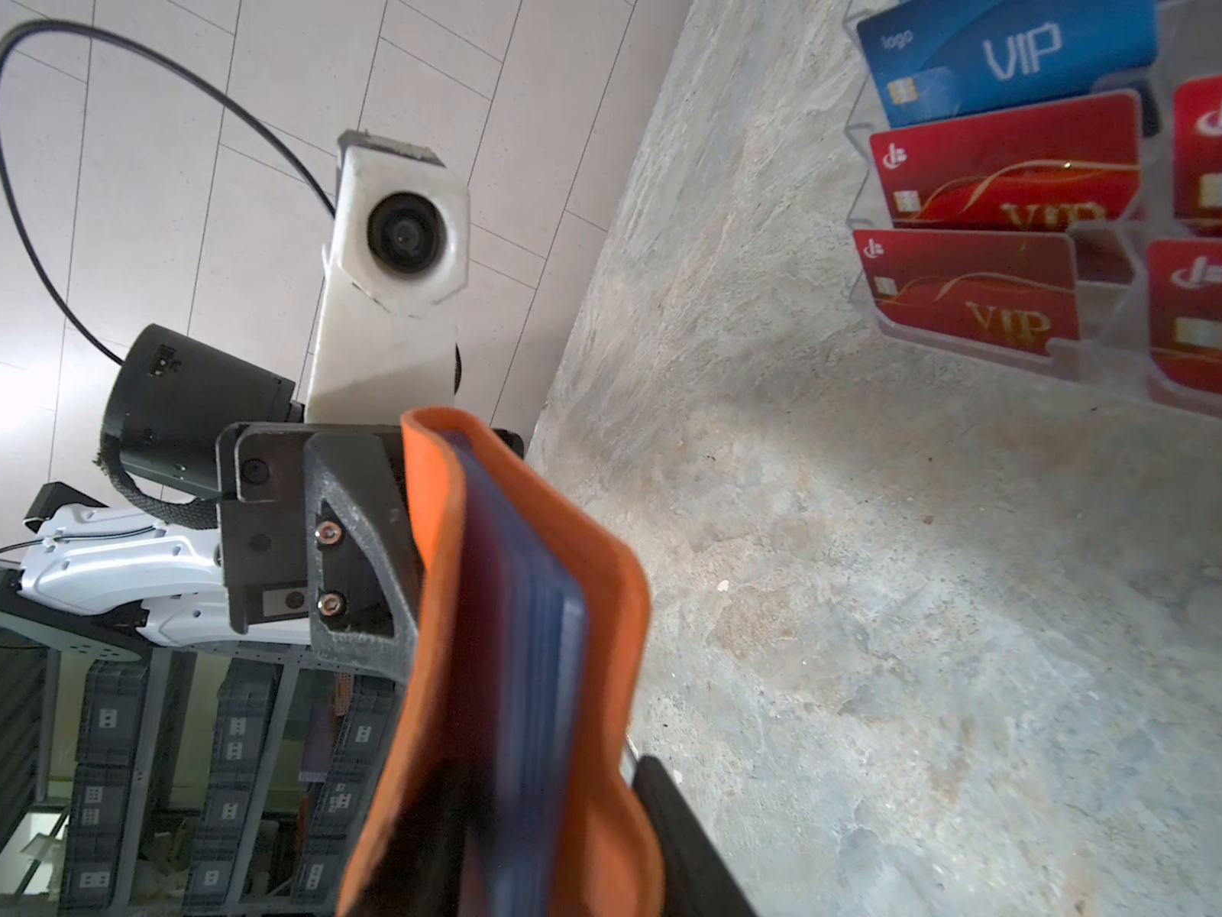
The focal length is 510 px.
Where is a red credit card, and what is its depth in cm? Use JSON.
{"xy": [985, 288], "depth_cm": 18.8}
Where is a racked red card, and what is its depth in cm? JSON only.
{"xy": [1041, 166], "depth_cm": 15.8}
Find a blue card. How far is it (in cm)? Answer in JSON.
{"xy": [955, 55], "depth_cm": 17.0}
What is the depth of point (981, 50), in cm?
16.3
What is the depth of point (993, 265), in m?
0.180
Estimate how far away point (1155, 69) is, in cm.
13.3
